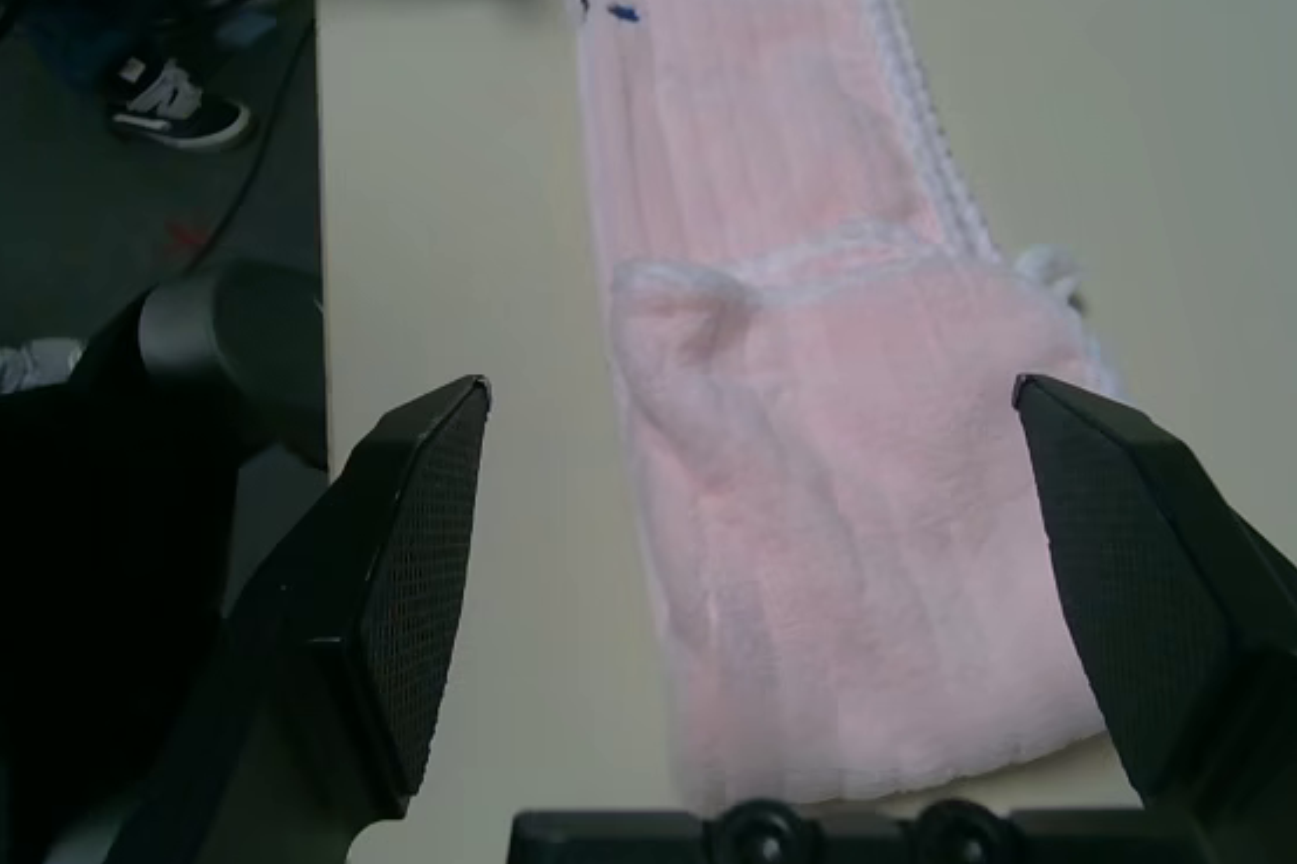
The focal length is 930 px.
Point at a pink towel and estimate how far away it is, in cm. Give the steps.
Position in the image: (825, 331)
Endpoints: (613, 341), (1040, 272)
Size in pixels = sqrt((1040 - 613)**2 + (341 - 272)**2) = 433 px
Real size ~ 13.0 cm
Depth = focal length * real size / size in pixels = 930 * 13.0 / 433 = 27.9 cm
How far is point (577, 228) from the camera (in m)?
0.324
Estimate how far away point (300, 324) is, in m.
0.512
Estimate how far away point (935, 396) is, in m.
0.254
